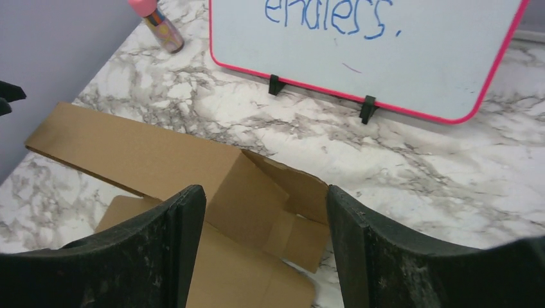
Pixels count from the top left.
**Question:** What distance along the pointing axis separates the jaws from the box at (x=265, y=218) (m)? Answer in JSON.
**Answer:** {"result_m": 0.035}

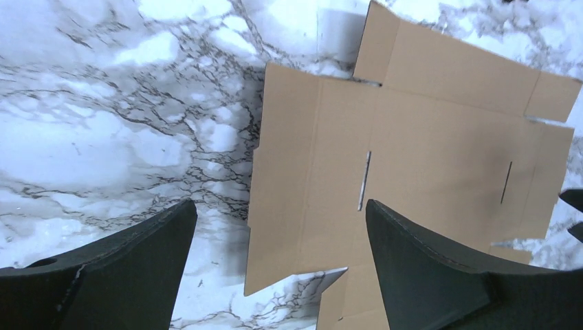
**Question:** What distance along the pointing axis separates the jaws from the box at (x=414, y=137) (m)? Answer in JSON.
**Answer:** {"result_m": 0.142}

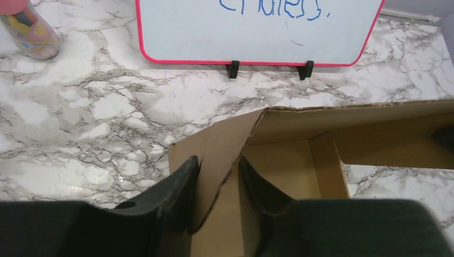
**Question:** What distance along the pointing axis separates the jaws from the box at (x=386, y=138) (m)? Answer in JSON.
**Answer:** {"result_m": 0.092}

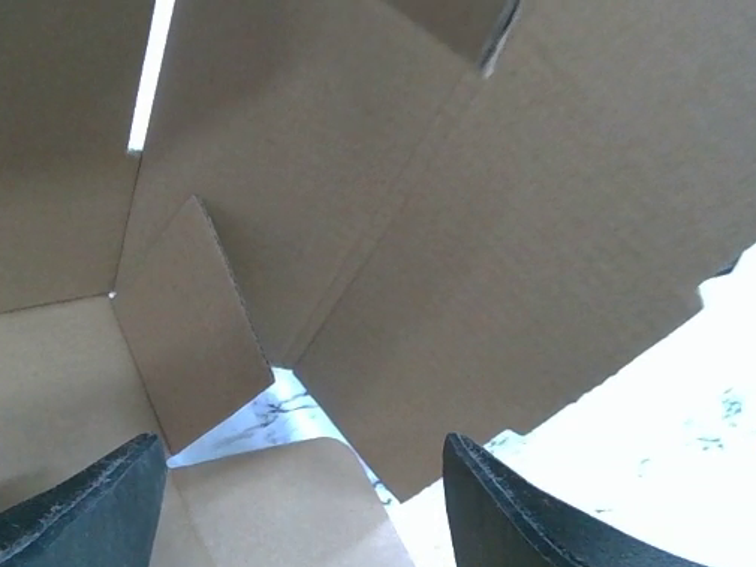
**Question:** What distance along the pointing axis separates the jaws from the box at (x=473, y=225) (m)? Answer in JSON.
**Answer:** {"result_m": 0.034}

